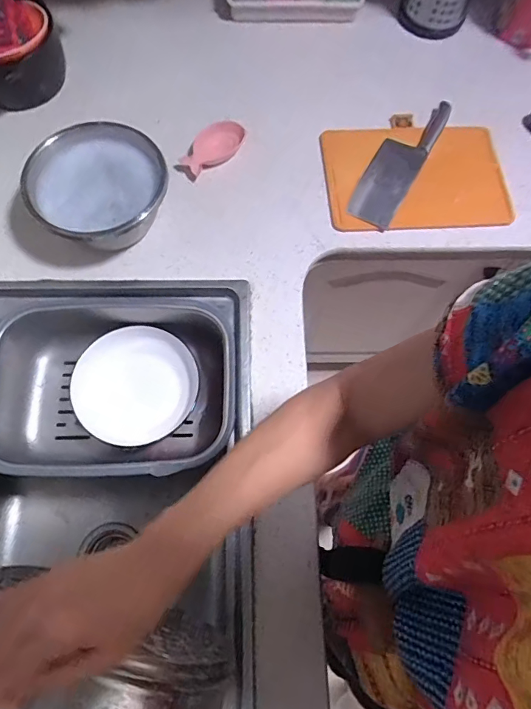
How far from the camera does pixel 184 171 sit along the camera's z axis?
0.737 m

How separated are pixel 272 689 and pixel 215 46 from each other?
1109 millimetres

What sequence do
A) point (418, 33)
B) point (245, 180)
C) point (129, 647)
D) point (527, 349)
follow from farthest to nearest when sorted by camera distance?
point (418, 33)
point (245, 180)
point (129, 647)
point (527, 349)

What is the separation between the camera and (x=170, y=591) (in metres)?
0.329

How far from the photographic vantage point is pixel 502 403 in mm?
271

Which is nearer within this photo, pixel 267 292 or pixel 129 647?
pixel 129 647

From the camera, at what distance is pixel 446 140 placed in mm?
718

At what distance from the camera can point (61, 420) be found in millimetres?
698

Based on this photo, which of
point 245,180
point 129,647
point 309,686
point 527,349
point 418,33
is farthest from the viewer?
point 418,33

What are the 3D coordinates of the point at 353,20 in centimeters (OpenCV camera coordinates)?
(16.6, -63.0, 85.6)

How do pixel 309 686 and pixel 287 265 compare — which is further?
pixel 287 265

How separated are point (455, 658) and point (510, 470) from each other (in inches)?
5.64

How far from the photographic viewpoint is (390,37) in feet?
2.826

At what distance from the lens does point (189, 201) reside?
2.387 feet

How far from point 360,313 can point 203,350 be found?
450 mm

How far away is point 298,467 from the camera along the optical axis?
0.365 m

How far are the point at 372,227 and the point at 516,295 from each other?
486mm

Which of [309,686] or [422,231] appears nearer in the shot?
[309,686]

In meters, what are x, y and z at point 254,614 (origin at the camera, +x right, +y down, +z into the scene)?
(-0.012, 0.303, 0.530)

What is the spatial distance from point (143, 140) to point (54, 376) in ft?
1.252

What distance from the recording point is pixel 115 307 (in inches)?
25.92

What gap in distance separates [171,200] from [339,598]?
0.596 m

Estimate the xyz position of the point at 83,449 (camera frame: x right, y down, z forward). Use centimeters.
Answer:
(-27.2, 14.1, 67.8)
